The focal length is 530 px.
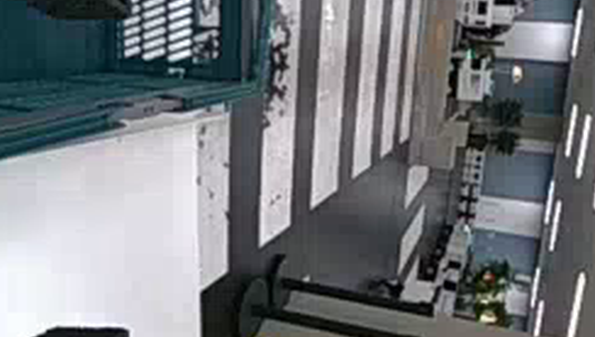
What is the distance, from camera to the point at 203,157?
2.15 meters

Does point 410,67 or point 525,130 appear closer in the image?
point 410,67

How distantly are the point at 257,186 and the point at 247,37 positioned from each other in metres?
2.21

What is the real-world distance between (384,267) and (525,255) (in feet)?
28.35

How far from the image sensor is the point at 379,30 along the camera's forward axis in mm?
4413

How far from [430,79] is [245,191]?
495.8cm

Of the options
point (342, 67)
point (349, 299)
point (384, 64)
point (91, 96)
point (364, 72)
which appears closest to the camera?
point (91, 96)

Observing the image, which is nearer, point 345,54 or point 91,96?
point 91,96

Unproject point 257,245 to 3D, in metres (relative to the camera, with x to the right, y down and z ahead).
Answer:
(-0.202, 0.397, 2.745)

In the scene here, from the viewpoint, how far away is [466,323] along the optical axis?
3.06 metres

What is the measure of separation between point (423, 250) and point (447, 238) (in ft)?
9.14

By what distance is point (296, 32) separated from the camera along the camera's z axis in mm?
2841

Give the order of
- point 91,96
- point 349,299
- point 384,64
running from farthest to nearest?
point 384,64 > point 349,299 > point 91,96

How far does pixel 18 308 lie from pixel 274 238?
98.26 inches

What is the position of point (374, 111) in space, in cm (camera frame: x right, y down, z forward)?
(68.7, -50.7, 466.3)

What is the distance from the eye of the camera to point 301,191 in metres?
3.21

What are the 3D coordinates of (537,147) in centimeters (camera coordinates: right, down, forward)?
(606.0, -52.3, 1295.5)

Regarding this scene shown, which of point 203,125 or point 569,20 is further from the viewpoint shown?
point 569,20

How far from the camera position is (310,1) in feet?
9.76

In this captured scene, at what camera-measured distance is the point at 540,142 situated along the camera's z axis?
12.94 meters

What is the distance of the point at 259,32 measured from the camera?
1.535ft

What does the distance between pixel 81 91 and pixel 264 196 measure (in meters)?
2.37

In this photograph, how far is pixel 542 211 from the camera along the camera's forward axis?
13.00 m
